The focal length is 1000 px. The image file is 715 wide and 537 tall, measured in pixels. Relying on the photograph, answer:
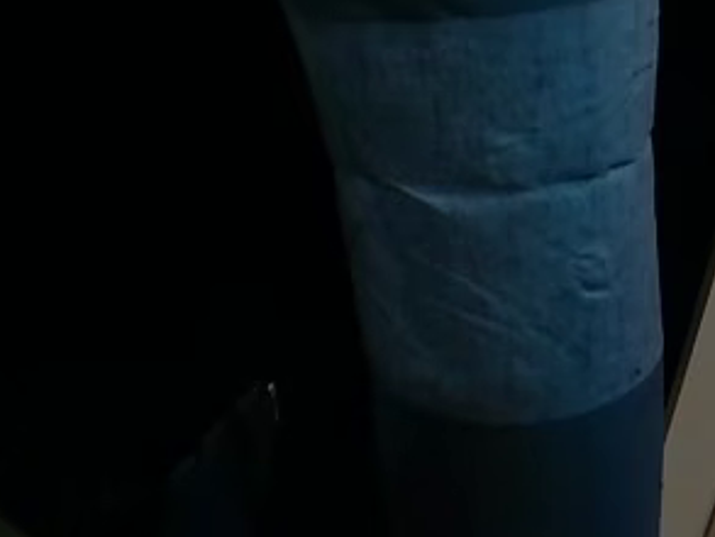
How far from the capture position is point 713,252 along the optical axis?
2.159ft

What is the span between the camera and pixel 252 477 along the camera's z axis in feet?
0.35

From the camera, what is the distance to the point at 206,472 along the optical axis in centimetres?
9.4

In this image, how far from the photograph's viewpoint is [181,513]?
8.7 cm

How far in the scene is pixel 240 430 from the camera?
103mm
